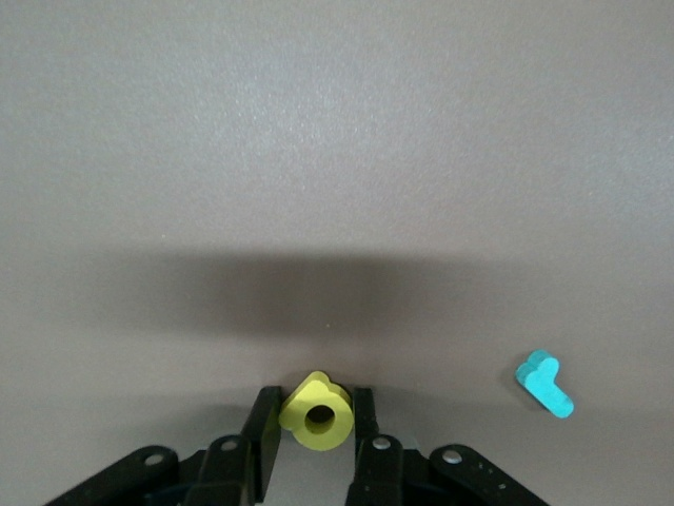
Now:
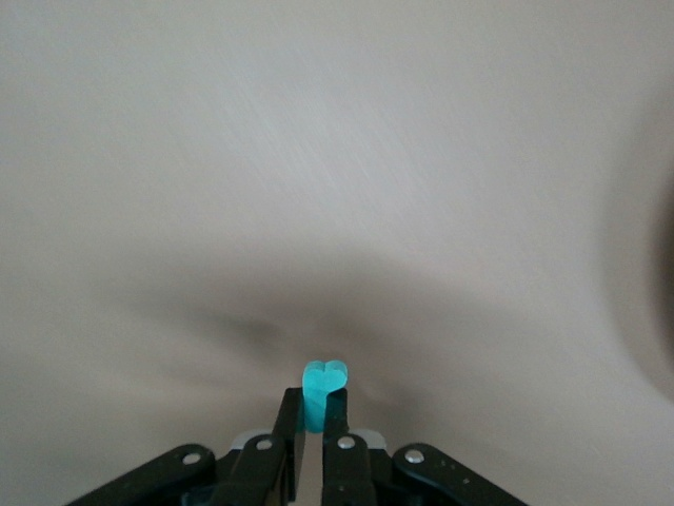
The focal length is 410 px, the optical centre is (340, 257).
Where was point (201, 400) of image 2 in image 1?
[254, 266]
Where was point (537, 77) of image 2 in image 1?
out of view
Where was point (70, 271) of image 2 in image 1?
[34, 159]
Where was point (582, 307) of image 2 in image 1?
out of view
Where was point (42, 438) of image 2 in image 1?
[81, 379]
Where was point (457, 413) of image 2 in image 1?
[560, 180]
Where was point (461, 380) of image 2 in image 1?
[553, 137]
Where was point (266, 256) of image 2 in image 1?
[273, 57]
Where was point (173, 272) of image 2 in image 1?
[164, 116]
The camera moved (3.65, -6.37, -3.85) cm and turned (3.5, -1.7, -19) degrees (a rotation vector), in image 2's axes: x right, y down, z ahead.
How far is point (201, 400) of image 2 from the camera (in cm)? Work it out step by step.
Match in image 1: (254, 266)
Lens distortion: small
Corrected for the turn = (254, 266) rotated by (-3.5, 1.7, 19) degrees = (264, 264)
Disparity in y = 264 - 400 = -136 px
Pixels from centre = 264 - 257 = 7 px
Depth = (focal length * move down - pixels from centre * move ahead) / disparity = (410 * (-6.37) - 7 * (-3.85)) / (-136) = (-2611.7 - (-26.95)) / (-136) = -2584.75 / (-136) = 19.0 cm
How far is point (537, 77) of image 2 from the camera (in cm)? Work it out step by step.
Match in image 1: out of view, so can't triangulate
Depth ~ 17.8 cm
